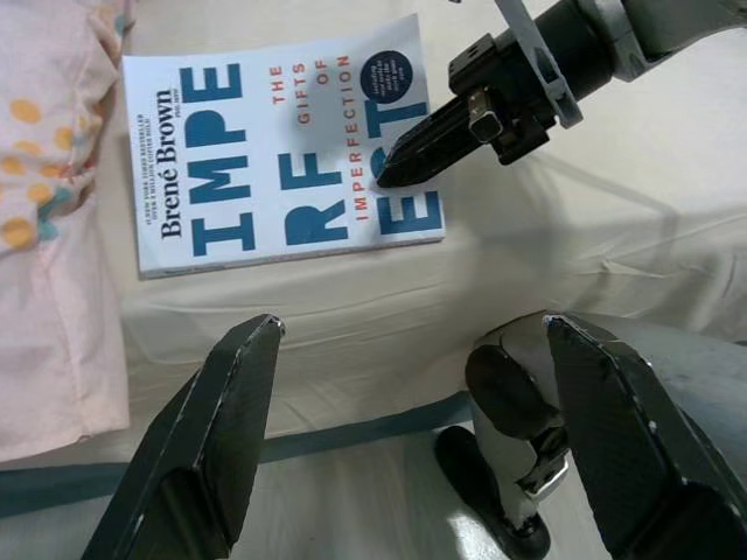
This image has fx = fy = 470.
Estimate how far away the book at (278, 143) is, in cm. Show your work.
True size ≈ 15.1 cm
Opposite edges: (266, 48), (293, 257)
Apparent size = √((293 - 266)² + (257 - 48)²) = 211 px
Depth = focal length × true size / apparent size = 470 × 15.1 / 211 = 33.6 cm
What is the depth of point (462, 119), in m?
0.268
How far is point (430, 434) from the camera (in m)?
0.690
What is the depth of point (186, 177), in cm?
32.3
